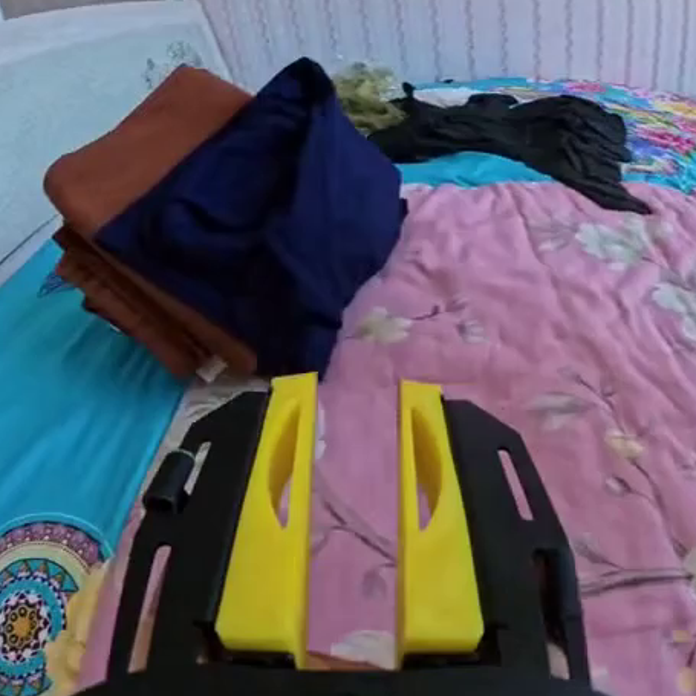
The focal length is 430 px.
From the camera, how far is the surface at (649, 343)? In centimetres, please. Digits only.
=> 40.9
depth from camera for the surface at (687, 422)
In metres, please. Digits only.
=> 0.324
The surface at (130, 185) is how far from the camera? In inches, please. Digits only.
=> 17.4
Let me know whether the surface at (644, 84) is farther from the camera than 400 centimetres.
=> nope
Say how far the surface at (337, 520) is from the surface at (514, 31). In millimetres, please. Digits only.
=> 2217
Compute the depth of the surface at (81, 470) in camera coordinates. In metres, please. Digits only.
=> 0.401
